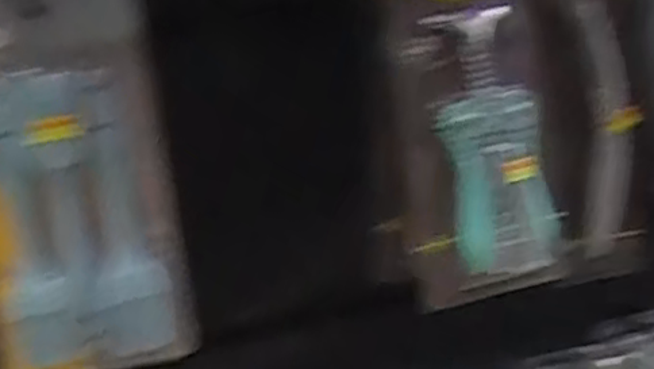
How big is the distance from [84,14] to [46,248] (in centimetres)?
13.5

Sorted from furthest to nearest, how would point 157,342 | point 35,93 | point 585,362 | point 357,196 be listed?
point 585,362
point 357,196
point 157,342
point 35,93

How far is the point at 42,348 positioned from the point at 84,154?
118 millimetres

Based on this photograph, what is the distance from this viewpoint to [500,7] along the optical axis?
1.684 feet

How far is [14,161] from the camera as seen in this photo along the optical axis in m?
0.443

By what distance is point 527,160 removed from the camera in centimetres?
51.2

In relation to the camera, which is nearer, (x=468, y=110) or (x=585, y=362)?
(x=468, y=110)

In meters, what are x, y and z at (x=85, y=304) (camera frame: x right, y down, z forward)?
(-0.142, 0.071, 0.466)

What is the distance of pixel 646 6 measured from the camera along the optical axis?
0.596 meters

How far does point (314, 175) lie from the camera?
567 millimetres

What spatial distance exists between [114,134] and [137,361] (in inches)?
5.47

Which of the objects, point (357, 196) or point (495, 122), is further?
point (357, 196)

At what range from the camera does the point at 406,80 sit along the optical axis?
19.72 inches

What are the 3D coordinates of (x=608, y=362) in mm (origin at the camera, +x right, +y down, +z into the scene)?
(243, 154, 696)

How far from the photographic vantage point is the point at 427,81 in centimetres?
49.6

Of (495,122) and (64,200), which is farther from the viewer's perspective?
(495,122)

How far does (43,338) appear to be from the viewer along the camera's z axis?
0.464 m

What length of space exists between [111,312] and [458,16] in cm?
28.2

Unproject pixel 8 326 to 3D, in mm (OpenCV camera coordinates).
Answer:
(-184, 82, 459)

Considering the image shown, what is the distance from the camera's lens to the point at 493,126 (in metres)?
0.509

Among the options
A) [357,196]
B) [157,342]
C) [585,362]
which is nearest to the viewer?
[157,342]

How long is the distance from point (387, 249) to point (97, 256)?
205 mm

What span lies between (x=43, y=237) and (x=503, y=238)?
279 millimetres
